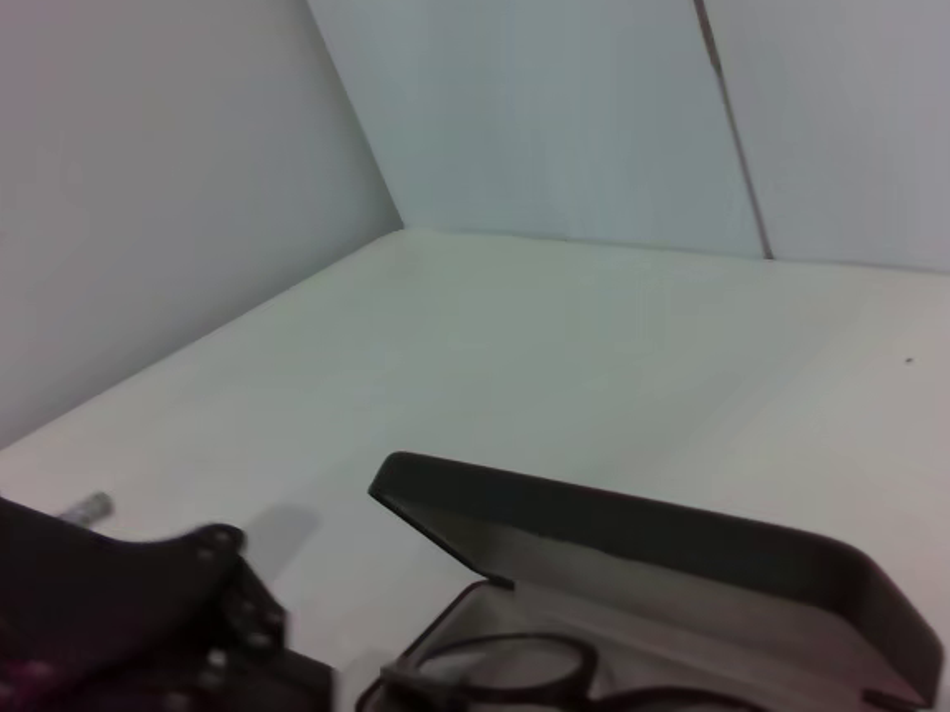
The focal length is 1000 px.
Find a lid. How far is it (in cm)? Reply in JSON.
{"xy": [711, 570], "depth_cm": 23.3}
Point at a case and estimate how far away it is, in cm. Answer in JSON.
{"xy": [777, 617], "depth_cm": 23.5}
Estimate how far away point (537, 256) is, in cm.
68.1
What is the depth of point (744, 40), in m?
0.482
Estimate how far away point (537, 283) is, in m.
0.638
